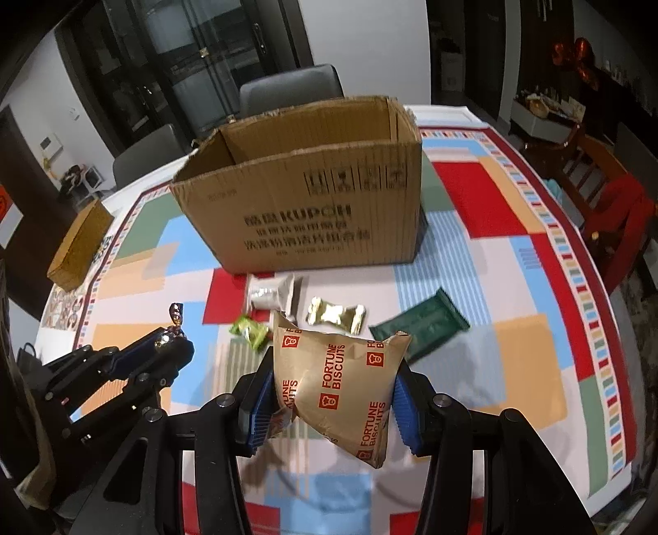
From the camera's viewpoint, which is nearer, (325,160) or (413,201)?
(325,160)

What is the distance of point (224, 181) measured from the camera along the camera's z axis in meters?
0.190

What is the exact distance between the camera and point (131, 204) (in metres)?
0.556

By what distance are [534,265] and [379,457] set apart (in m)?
0.304

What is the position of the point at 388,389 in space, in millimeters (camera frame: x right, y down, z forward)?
(22, 42, 92)

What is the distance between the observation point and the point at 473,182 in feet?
1.124

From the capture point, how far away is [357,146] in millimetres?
163

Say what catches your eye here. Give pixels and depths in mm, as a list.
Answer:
- cardboard box (304, 214): 223 mm
- counter (535, 296): 231 mm

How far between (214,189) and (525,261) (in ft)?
1.187

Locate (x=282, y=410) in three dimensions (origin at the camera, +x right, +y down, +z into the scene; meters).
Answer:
(-0.020, 0.050, 0.090)

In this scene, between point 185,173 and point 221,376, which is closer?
point 185,173

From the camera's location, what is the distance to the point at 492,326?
22.8 cm

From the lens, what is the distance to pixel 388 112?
25.3 cm

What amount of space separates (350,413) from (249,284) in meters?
0.223

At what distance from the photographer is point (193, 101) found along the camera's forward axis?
1.104 meters

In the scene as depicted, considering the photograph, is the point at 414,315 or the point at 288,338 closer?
the point at 288,338

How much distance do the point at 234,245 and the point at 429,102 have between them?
4.586 ft

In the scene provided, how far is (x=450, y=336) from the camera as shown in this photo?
22.9cm
